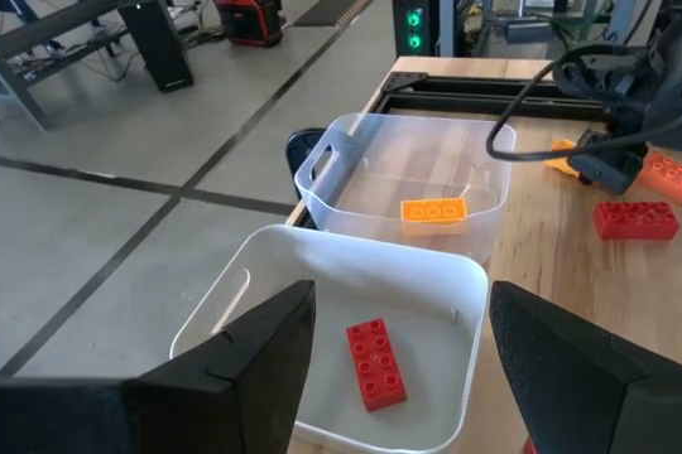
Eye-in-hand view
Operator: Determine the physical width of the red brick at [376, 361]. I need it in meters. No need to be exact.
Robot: 0.03 m
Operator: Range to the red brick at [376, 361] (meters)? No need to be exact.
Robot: 0.30 m
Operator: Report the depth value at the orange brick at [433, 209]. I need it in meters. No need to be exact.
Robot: 0.40 m
